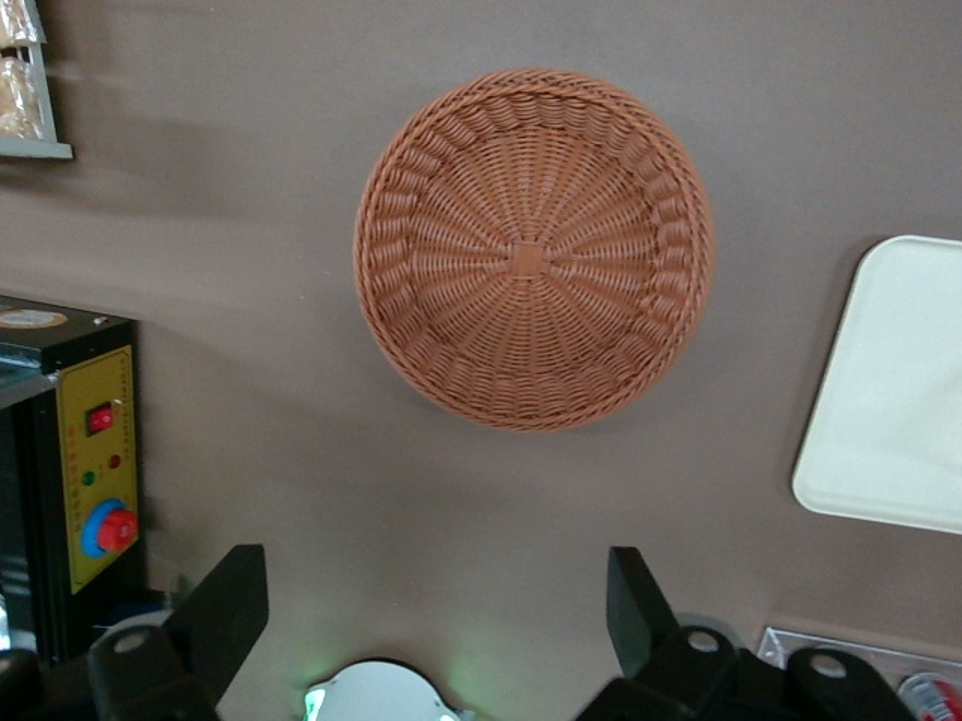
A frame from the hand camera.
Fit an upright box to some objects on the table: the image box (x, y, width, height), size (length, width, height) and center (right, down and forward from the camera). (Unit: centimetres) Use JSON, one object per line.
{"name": "brown wicker basket", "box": [355, 69, 359, 362], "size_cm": [28.5, 27.8, 6.0], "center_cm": [4.2, -8.5, 50.4]}

